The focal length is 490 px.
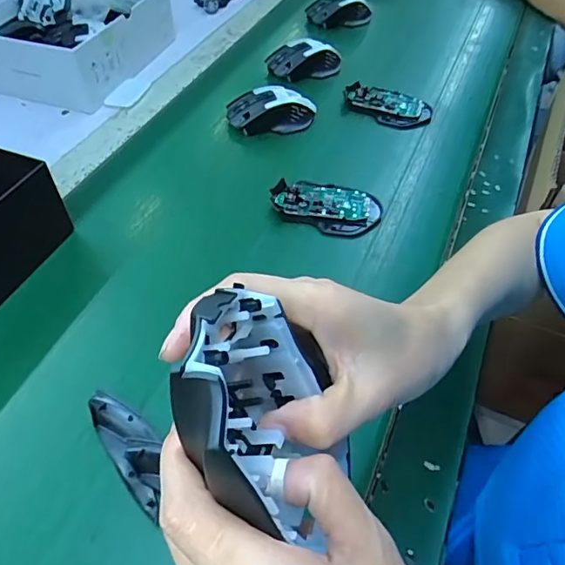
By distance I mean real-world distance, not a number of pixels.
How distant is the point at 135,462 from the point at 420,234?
0.346 m

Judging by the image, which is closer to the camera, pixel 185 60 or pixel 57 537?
pixel 57 537

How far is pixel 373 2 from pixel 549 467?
798 millimetres

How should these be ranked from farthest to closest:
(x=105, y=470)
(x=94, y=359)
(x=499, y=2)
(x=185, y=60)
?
1. (x=499, y=2)
2. (x=185, y=60)
3. (x=94, y=359)
4. (x=105, y=470)

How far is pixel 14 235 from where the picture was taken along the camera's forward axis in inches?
17.94

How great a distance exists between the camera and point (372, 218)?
51.5 centimetres

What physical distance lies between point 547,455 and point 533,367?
0.359 metres

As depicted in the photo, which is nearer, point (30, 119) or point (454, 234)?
point (454, 234)

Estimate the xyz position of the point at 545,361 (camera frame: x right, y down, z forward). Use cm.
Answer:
(30.1, 9.0, 58.1)

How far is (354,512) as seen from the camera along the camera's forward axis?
0.582ft

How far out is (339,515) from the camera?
0.176 metres

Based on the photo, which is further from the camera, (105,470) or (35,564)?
(105,470)

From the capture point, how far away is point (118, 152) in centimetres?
59.6

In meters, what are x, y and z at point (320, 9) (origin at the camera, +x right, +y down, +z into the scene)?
(0.064, -0.459, 0.813)

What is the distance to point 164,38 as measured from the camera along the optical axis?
2.483 feet

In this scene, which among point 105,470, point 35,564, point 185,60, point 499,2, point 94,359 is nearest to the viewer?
point 35,564

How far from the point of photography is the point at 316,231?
0.508 meters

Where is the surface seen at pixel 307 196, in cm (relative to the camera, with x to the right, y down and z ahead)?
(2.7, -9.2, 52.4)

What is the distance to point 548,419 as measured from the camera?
30.5cm

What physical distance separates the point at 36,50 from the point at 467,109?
0.568m

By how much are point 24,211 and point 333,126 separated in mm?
382

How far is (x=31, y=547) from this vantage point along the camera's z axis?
32.1 centimetres

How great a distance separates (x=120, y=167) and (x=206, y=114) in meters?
0.129
